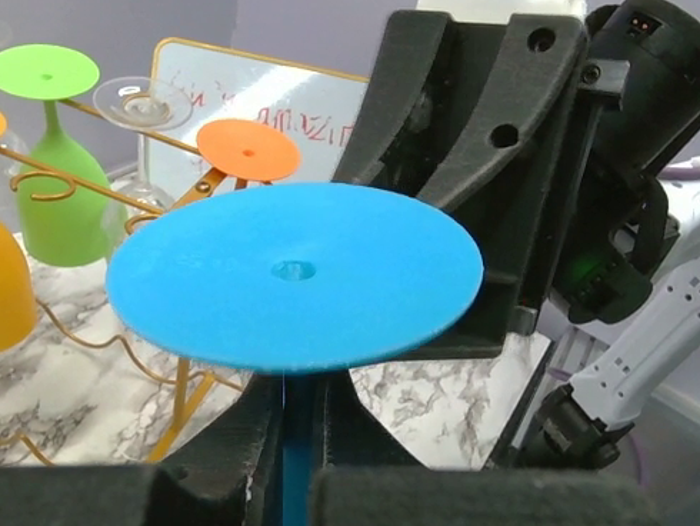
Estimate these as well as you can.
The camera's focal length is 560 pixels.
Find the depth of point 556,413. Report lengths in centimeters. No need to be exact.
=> roughly 60 centimeters
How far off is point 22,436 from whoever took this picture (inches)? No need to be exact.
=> roughly 19 inches
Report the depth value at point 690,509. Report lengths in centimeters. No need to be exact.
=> roughly 70 centimeters
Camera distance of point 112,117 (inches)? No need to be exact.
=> roughly 16 inches
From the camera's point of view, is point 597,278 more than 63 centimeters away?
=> no
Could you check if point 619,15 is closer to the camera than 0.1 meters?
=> no
